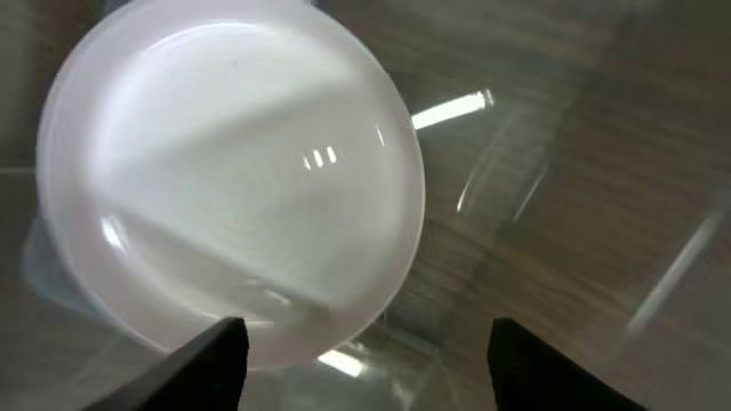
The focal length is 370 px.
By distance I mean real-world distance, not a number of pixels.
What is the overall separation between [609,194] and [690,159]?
0.142ft

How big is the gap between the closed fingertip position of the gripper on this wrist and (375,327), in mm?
123

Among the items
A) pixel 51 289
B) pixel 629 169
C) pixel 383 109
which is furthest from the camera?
pixel 51 289

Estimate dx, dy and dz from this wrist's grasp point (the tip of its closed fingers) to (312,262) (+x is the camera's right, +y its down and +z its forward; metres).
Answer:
(-0.025, -0.006, 0.092)

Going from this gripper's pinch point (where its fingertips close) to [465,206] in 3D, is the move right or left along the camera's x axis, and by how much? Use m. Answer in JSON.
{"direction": "right", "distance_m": 0.055}

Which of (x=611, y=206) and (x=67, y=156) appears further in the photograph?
(x=611, y=206)

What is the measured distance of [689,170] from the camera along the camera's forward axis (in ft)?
0.625

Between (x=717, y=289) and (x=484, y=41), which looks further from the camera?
(x=717, y=289)

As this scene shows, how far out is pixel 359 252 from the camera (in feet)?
0.611

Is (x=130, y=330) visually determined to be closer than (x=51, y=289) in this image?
Yes

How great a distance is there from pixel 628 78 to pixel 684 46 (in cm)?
2.9

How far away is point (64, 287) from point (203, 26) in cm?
17.1

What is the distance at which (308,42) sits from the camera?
6.37 inches

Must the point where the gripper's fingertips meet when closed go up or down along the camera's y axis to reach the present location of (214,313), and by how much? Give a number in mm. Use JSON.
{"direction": "down", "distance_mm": 21}

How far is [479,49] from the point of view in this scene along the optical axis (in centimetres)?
18.2

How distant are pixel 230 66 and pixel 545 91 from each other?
0.153 m

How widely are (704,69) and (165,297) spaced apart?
0.291 m

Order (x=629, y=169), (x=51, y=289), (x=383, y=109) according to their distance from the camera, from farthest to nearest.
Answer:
(x=51, y=289), (x=629, y=169), (x=383, y=109)

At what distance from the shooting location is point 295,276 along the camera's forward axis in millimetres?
187

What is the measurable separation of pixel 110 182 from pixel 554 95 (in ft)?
0.747

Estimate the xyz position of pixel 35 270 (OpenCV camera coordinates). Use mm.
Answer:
(-189, 38, 213)

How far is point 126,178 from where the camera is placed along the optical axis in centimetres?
18.6

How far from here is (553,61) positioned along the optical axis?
0.598 ft

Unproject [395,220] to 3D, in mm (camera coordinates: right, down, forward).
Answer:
(16, 8, 179)

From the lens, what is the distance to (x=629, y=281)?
203mm

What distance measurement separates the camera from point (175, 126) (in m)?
0.179

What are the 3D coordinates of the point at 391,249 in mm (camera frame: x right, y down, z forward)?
(14, 22, 181)
